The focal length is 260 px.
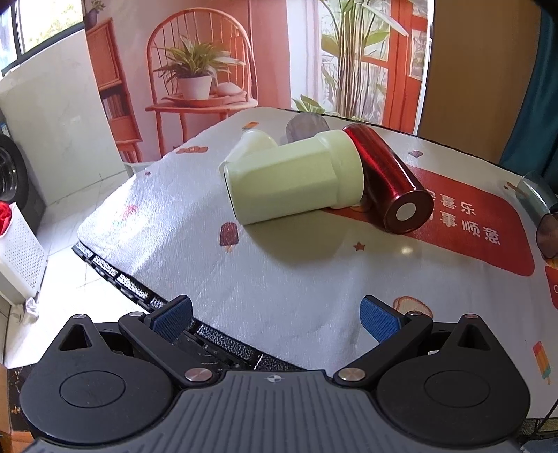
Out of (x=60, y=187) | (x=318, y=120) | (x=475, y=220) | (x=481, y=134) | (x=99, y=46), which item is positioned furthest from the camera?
(x=60, y=187)

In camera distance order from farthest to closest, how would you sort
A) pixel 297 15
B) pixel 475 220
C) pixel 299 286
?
pixel 297 15, pixel 475 220, pixel 299 286

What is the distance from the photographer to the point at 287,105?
0.748 meters

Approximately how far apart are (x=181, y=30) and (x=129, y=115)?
454 millimetres

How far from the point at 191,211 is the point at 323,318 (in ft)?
0.695

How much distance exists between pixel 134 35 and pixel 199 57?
30.1 cm

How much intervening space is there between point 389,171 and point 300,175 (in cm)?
11.2

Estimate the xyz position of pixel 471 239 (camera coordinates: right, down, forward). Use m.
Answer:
(0.255, 0.007, 0.269)

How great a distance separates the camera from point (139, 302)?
23.4 cm

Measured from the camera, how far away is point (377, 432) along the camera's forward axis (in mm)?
38

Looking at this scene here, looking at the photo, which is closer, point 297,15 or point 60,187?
point 297,15

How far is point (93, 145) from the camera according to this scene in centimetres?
125.1

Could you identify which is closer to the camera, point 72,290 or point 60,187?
point 72,290

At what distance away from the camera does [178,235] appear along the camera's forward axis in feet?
0.959

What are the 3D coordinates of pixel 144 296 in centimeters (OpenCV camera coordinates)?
(-13.5, 6.3, 23.7)

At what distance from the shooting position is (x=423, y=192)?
0.244 m

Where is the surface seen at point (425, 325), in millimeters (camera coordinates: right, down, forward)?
(56, 34, 81)

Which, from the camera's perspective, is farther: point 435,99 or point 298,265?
point 435,99

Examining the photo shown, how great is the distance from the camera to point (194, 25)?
588 mm

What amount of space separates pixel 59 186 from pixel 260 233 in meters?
1.789

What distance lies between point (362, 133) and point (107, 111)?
1110mm

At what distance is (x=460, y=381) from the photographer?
4.6cm

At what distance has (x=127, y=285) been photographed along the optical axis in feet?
0.807
